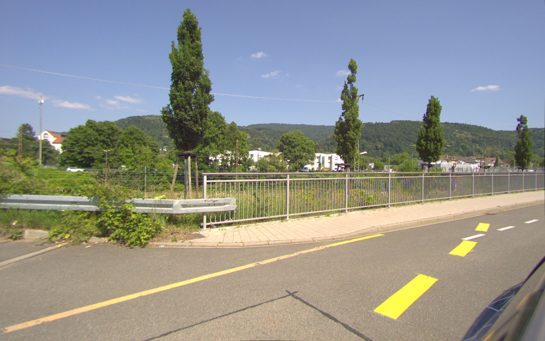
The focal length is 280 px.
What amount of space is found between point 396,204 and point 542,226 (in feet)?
16.0

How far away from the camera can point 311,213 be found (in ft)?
29.6

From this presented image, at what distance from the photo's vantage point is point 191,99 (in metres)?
8.26

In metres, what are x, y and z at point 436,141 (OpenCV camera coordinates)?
(9.53, -1.41, 15.97)

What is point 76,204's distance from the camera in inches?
239

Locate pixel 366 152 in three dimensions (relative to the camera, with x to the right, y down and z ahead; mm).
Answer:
(10862, -1553, 31313)

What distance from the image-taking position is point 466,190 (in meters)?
14.4

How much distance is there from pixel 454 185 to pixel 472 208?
3606 millimetres

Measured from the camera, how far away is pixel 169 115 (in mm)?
8514

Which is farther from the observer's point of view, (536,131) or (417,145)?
(536,131)

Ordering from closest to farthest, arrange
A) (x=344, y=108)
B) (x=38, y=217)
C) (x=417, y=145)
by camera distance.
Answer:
1. (x=38, y=217)
2. (x=344, y=108)
3. (x=417, y=145)

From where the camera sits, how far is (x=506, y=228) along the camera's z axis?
7.30m

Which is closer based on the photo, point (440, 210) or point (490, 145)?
point (440, 210)

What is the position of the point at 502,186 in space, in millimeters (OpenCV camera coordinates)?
(13865, 1109, 16719)

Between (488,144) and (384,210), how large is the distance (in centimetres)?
1553

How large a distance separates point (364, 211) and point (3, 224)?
9.40 meters

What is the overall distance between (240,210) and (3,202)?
5287mm

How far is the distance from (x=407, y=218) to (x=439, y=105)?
10.9m

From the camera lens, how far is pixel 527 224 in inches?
313

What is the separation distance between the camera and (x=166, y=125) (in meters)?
8.53

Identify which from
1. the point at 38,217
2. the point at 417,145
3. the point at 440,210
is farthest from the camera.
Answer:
the point at 417,145

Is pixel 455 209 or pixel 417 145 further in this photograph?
pixel 417 145

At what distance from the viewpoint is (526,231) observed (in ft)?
23.1
